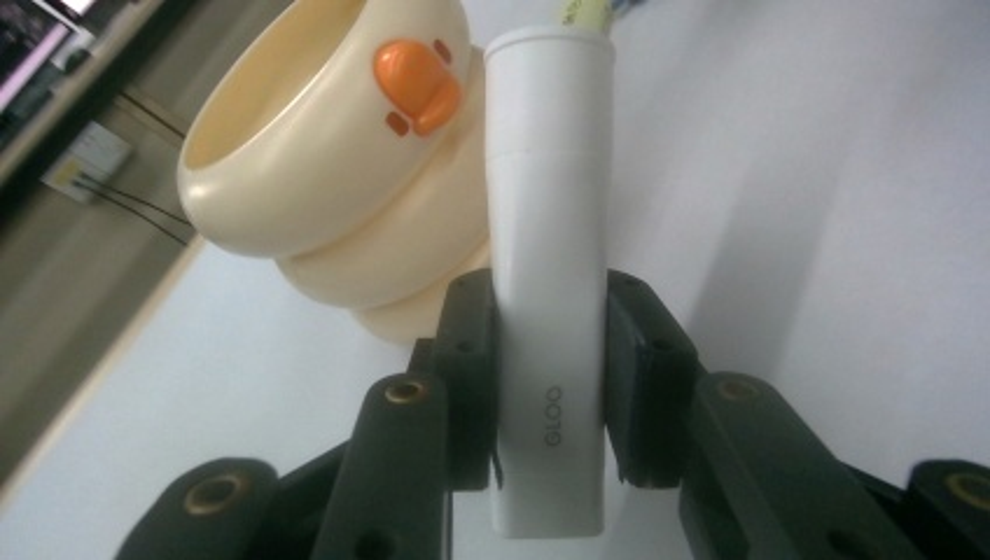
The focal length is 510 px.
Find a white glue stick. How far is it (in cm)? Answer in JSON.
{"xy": [549, 269], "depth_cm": 9.0}
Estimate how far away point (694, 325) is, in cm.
14.4
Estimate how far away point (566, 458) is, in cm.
9.0
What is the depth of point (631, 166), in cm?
18.7
